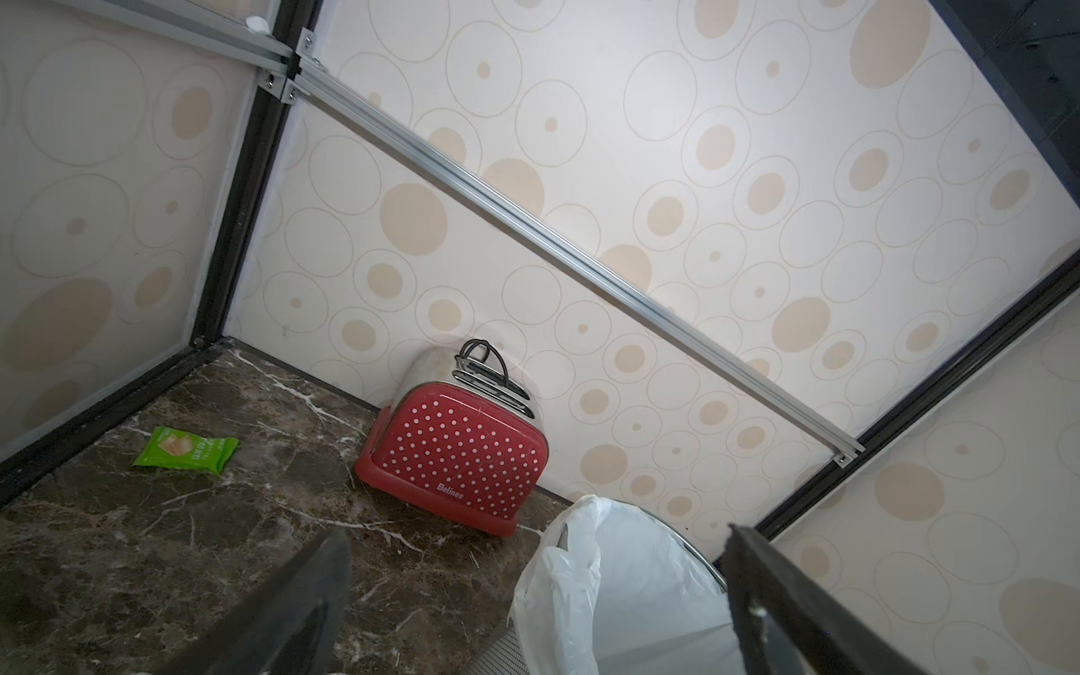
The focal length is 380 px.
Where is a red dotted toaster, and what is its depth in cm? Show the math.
Location: (455, 446)
Endpoints: (394, 397), (543, 467)
Size in the image = √((543 − 394)² + (467 − 397)²) = 165 px
Physical size ≈ 24.9 cm
Depth = focal length × physical size ÷ size in the image = 380 × 24.9 ÷ 165 = 57.3 cm
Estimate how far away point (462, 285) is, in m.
0.650
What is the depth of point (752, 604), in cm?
8.0
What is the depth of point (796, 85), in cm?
54.6
